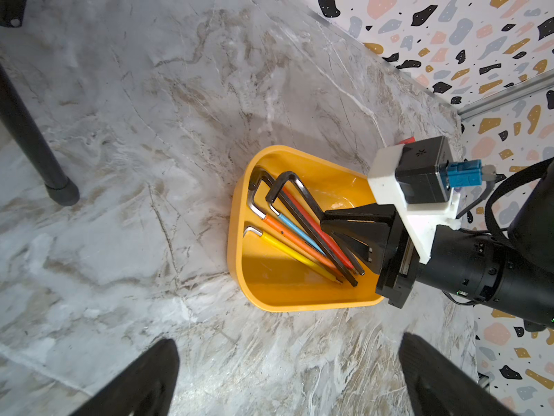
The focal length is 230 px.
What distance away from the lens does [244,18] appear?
12.64 inches

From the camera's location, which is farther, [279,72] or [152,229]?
[279,72]

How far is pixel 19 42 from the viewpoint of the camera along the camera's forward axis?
210mm

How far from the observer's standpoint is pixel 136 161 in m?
0.241

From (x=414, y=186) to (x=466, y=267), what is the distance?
90mm

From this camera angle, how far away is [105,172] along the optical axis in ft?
0.745

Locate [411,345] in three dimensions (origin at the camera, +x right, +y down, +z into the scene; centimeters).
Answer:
(5.0, 4.8, 8.3)

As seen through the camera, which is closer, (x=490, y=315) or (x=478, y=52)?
(x=478, y=52)

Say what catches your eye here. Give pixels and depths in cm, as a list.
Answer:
- black hex key [308, 198]: 27.8 cm

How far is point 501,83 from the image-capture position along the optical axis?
1.879ft

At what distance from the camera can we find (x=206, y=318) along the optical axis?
256 millimetres

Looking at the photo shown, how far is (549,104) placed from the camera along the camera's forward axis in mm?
547

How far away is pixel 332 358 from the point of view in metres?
0.335

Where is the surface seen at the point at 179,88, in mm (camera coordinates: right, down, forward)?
(-107, -123, 269)

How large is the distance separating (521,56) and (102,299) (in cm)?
84.4

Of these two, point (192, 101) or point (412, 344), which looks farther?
point (192, 101)

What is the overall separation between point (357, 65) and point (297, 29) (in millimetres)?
133

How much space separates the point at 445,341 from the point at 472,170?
1.821ft
